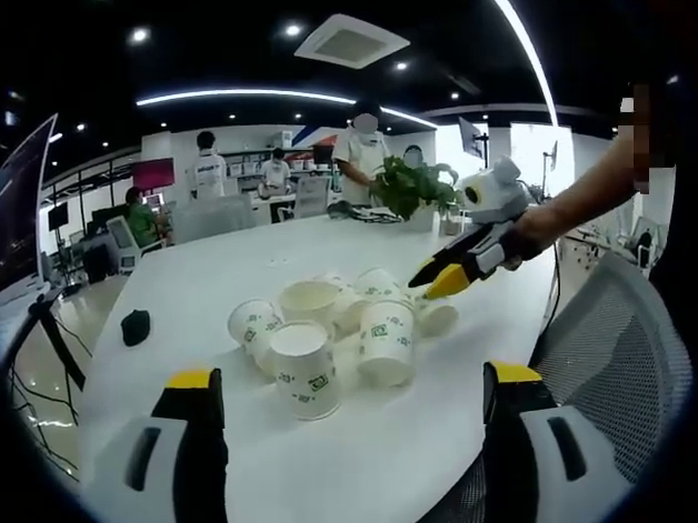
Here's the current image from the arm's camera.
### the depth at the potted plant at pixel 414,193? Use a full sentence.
From the viewpoint of this photo, the potted plant at pixel 414,193 is 83.4 cm away.

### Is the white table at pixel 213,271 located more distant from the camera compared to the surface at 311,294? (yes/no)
yes

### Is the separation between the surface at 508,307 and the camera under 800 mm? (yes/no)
yes

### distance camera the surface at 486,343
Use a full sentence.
Relative to the camera, the surface at 486,343 sits at a depth of 28.0 cm.

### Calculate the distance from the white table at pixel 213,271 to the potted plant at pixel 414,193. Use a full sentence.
Measured point to point, the white table at pixel 213,271 and the potted plant at pixel 414,193 are 72.8 cm apart.

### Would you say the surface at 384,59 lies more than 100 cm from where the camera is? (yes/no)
yes

